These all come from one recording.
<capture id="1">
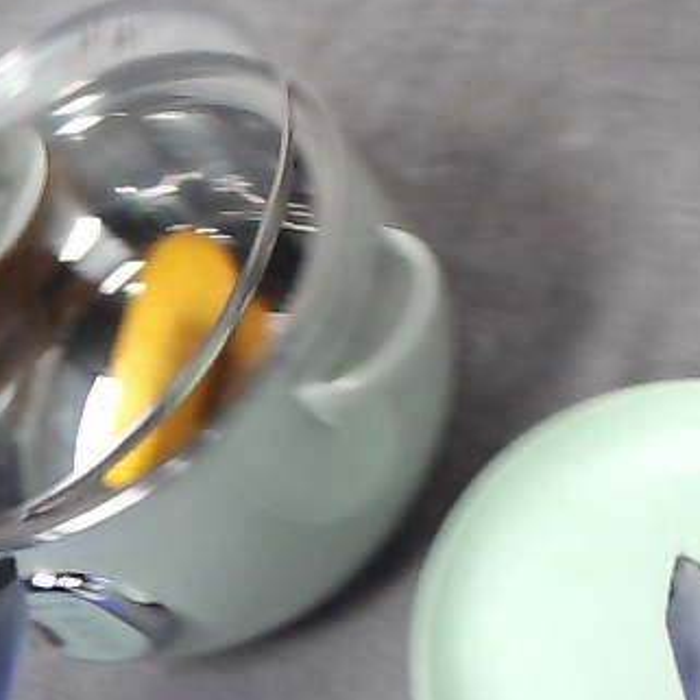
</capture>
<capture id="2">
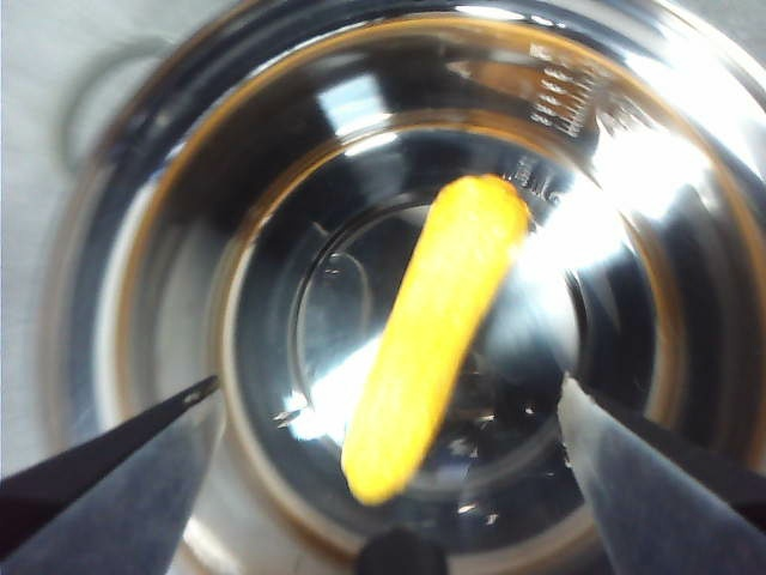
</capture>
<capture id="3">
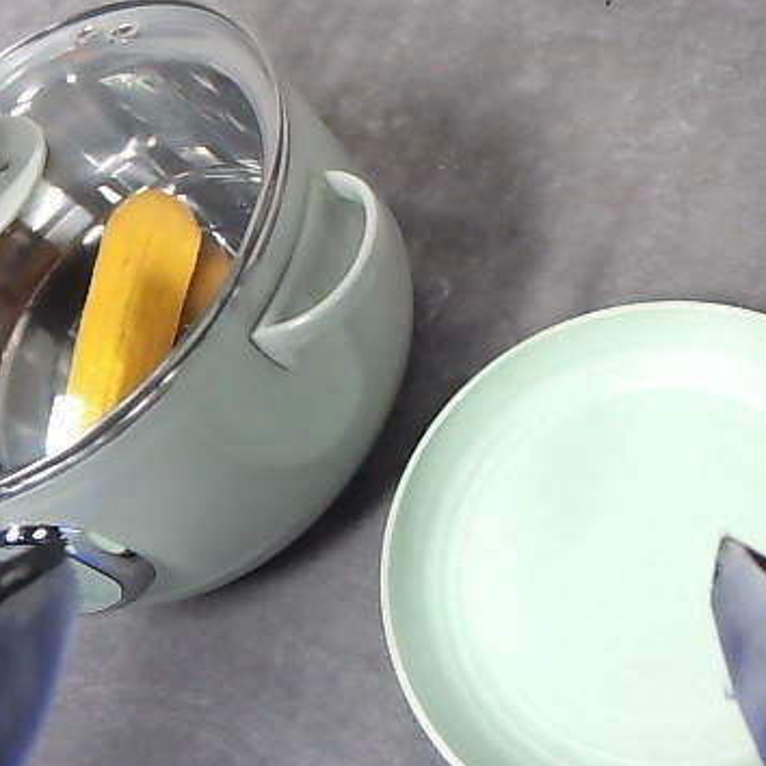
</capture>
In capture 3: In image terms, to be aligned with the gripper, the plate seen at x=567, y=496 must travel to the left.
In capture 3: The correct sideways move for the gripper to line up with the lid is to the left.
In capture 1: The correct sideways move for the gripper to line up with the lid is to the left.
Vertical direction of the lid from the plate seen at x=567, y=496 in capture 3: up
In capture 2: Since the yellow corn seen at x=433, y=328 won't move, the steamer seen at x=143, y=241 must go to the right in the image to meet it.
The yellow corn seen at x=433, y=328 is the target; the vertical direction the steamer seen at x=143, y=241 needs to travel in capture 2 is down.
